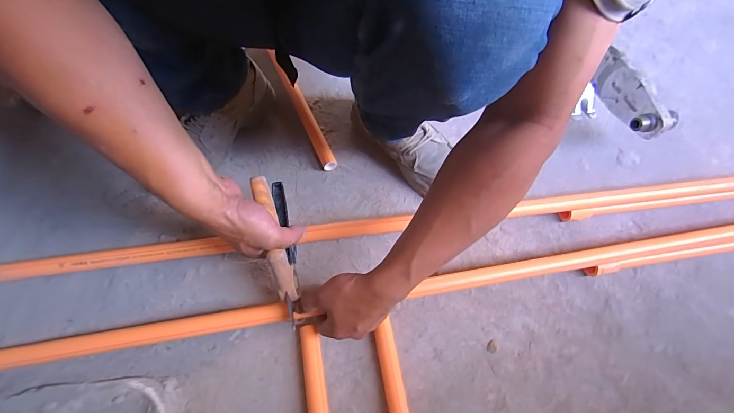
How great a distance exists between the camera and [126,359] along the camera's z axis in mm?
470

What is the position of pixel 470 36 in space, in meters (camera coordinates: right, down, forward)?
(0.058, -0.096, 0.194)

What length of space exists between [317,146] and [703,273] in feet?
2.29

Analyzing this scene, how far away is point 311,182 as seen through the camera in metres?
0.62

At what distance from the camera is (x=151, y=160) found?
1.009ft

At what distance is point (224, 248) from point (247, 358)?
0.525 ft

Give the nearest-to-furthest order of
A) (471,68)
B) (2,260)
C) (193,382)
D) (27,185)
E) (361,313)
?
(471,68) < (361,313) < (193,382) < (2,260) < (27,185)

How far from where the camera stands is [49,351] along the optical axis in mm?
454

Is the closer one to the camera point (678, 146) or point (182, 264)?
point (182, 264)

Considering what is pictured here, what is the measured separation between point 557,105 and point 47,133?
2.673 feet

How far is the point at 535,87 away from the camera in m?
0.29

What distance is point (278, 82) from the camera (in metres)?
0.71

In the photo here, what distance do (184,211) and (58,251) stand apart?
0.35 m

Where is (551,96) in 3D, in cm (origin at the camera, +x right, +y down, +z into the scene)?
(15.3, -9.2, 28.6)

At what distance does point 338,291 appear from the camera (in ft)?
1.32

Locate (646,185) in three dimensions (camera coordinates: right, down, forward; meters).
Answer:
(0.537, -0.040, 0.658)

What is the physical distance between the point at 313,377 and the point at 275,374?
0.06 meters

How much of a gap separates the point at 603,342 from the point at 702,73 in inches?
30.79

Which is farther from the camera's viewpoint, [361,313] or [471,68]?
[361,313]

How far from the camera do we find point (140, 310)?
49.5cm

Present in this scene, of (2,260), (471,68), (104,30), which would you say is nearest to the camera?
(471,68)

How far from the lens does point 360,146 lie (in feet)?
2.19

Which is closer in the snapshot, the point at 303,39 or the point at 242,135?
the point at 303,39
